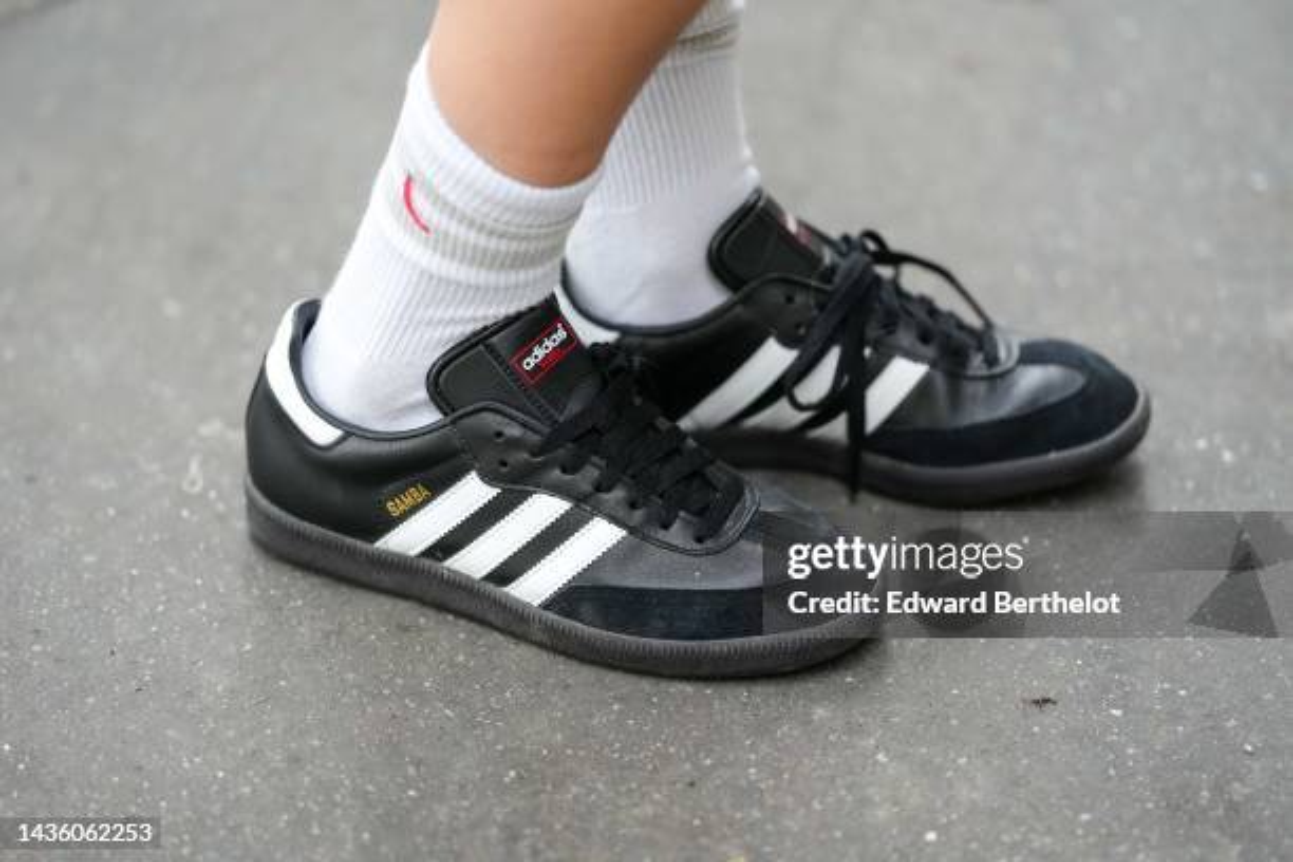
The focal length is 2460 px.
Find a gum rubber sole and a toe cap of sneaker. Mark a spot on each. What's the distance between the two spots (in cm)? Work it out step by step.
Gum rubber sole: at (537, 620), depth ≈ 99.2 cm
Toe cap of sneaker: at (1034, 417), depth ≈ 106.9 cm
Offset across the image ≈ 22.8 cm
Depth offset = 106.9 - 99.2 = 7.7 cm
Total distance = √(offset across the image² + depth offset²) = √(22.8² + 7.7²) = 24.1 cm
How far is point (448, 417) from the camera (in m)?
0.973
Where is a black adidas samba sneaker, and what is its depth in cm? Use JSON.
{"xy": [535, 508], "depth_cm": 98.3}
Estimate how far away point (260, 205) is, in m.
1.318
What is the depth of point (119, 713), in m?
0.967
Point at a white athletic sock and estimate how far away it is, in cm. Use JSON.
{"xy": [429, 269], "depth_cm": 94.1}
